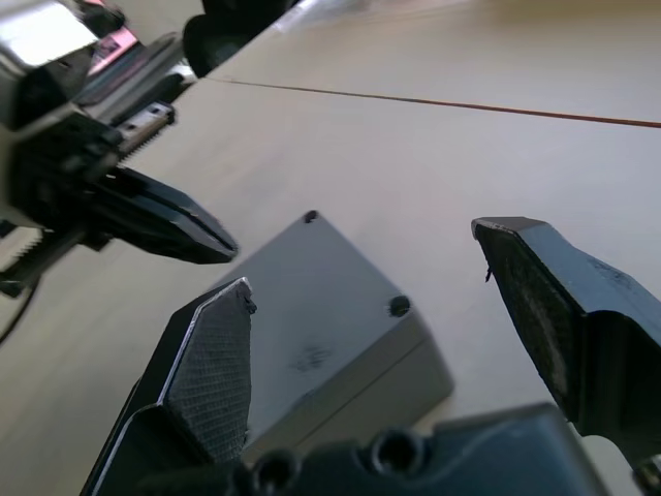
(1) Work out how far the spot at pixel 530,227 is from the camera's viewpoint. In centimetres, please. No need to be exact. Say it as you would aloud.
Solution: Eight centimetres.
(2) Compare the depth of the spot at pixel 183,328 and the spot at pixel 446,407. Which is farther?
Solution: The spot at pixel 446,407.
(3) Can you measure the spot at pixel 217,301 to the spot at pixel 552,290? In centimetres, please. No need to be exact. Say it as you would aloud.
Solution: Seven centimetres.
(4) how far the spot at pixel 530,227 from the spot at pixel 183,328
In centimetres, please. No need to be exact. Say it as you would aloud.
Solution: Seven centimetres.
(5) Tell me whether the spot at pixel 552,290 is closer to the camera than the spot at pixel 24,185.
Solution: Yes.
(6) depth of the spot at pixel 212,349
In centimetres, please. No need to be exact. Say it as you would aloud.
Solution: Eight centimetres.
